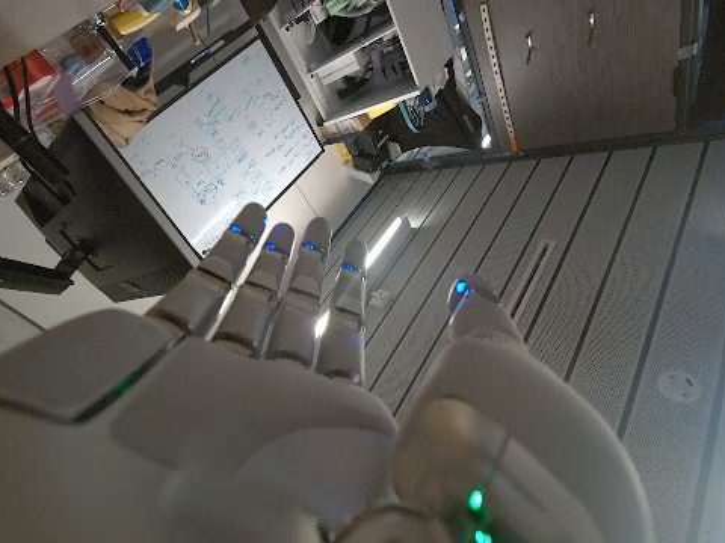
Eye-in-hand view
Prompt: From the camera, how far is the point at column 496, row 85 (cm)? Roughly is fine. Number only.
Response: 221

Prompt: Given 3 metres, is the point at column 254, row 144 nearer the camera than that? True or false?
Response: True.

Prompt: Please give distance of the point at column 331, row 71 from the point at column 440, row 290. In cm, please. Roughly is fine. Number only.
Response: 159

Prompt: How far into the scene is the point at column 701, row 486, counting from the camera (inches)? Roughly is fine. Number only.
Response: 40

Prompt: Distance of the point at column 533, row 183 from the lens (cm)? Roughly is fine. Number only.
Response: 223

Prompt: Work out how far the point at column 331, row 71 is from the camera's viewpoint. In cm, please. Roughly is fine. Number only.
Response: 236

